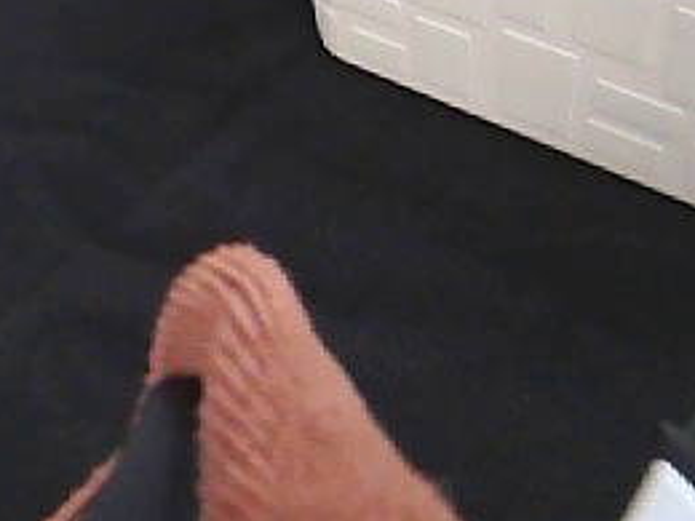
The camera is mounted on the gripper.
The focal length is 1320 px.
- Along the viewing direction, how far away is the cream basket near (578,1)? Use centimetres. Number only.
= 59.4
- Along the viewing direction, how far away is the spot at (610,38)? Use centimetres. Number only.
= 60.3
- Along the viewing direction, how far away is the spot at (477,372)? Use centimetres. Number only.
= 61.5
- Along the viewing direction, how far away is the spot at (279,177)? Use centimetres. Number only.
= 68.5
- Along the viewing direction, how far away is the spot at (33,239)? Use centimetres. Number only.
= 67.2
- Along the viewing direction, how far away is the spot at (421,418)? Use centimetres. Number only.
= 60.4
